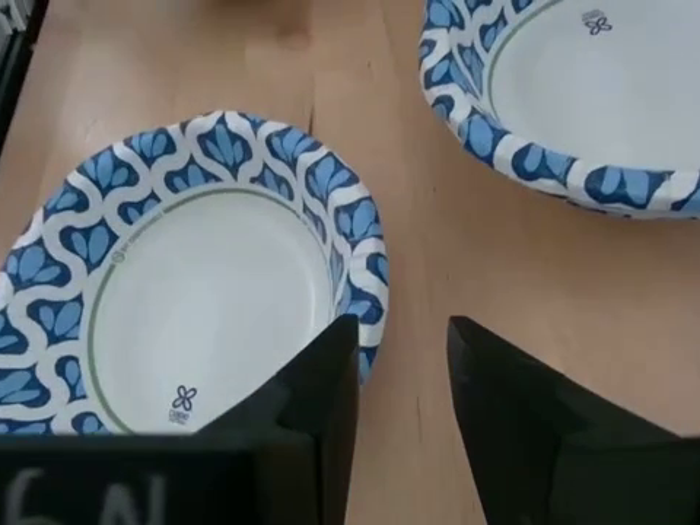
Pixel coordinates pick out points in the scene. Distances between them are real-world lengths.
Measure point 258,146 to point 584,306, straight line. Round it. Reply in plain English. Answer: The real-world distance between point 258,146 and point 584,306 is approximately 16 cm.
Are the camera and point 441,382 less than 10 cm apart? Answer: No.
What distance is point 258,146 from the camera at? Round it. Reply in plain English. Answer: From where the picture was taken, point 258,146 is about 22 cm away.
